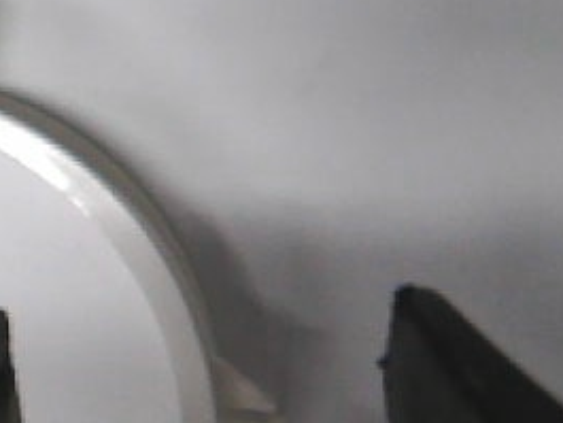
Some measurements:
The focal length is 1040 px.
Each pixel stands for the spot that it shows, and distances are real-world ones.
Query: what is distance between the spot at (88, 281) and the spot at (192, 188)
Round it. Tell me briefly.
Result: About 3 centimeters, straight-line.
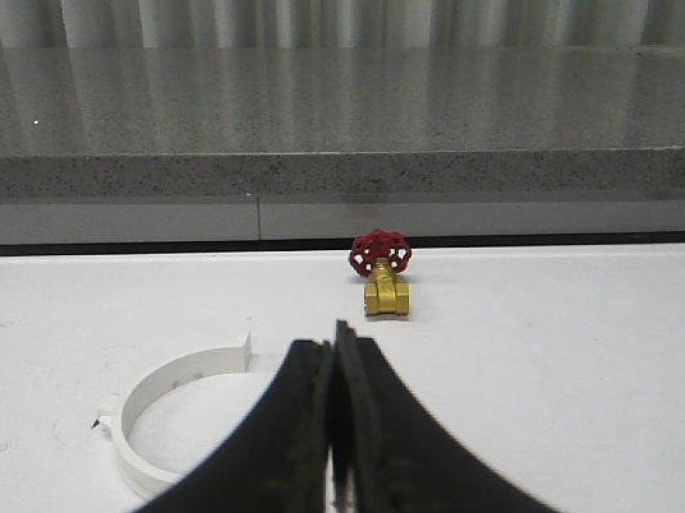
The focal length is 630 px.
Query: what is distance between the spot at (283, 292) and the brass valve located at (384, 295)
Round it. Tell me briefly.
Result: About 9 centimeters, straight-line.
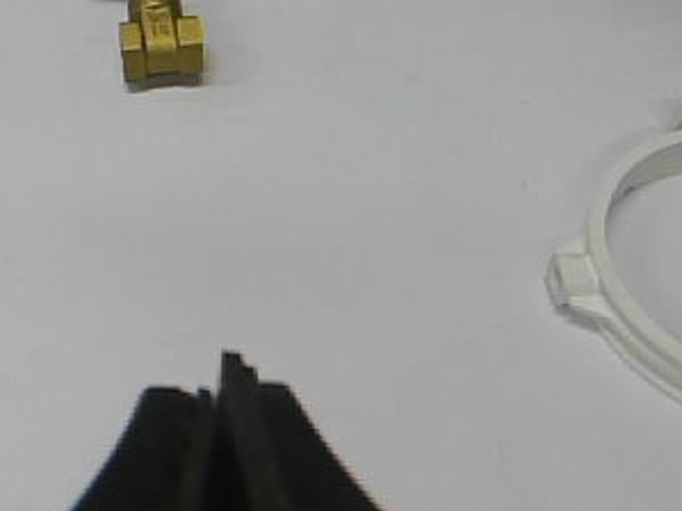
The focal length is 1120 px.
Query: what is distance between the spot at (51, 135) and the spot at (302, 14)
Round it. Tell me briefly.
Result: About 13 centimeters, straight-line.
